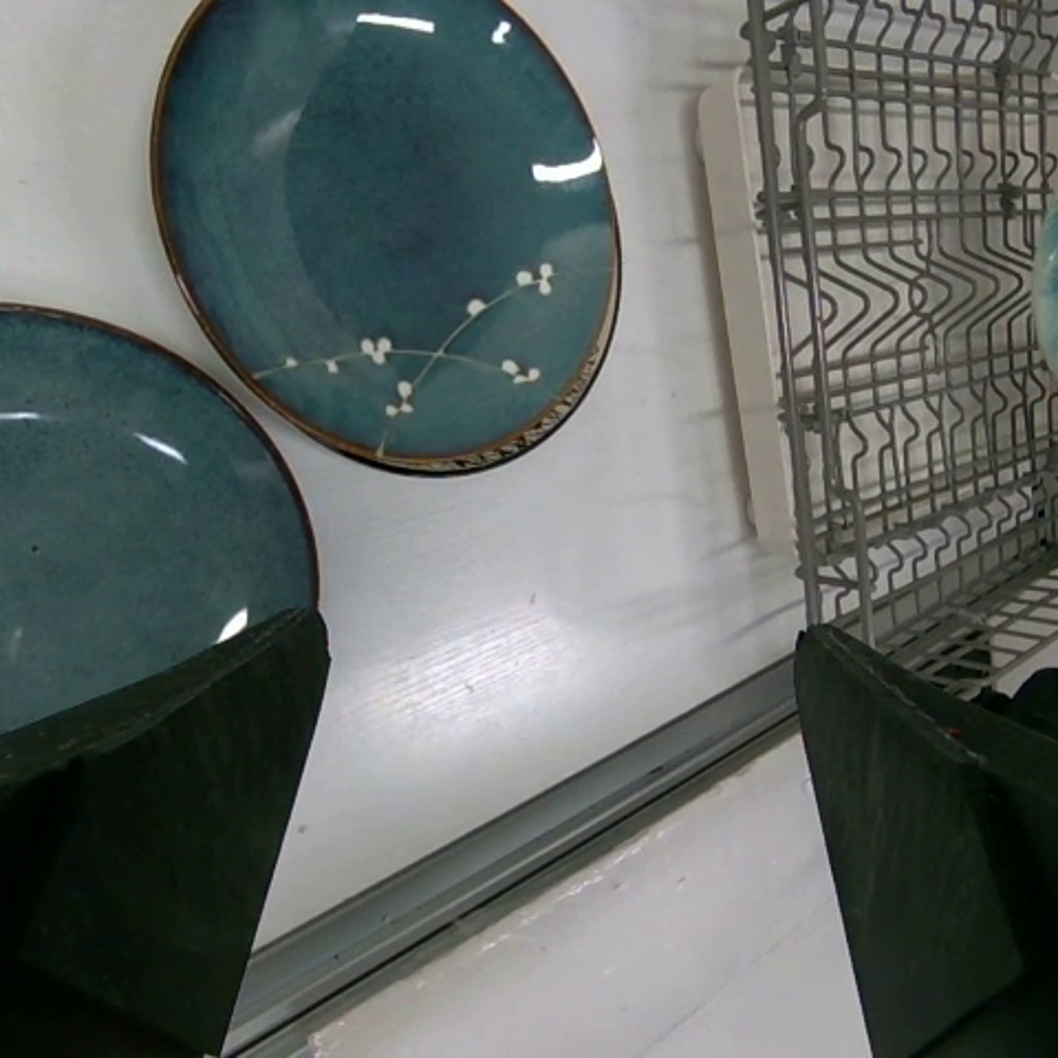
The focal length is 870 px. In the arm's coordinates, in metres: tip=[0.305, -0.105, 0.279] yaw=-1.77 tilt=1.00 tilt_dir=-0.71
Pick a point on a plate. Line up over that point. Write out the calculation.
Plate: pixel (386, 210)
Going straight down, the gripper lands at: (201, 548)
Error right in the picture ≈ 0.078 m
Error up in the picture ≈ 0.148 m
Picture right, in the arm's axes = (cos(yaw), sin(yaw)) = (cos(-1.77), sin(-1.77)) = (-0.198, -0.980)
Picture up, in the arm's axes = (-sin(yaw), cos(yaw)) = (0.980, -0.198)
Move = error right * picture right + error up * picture up = 0.078 * (-0.198, -0.980) + 0.148 * (0.980, -0.198) = (0.130, -0.106) m
New position = tip + move = (0.305, -0.105) + (0.130, -0.106) = (0.435, -0.211) m
Length of the move = sqrt(0.130^2 + (-0.106)^2) = 0.168 m
Lined up before the move (within 0.02 m)? 0.168 >= 0.02, so no
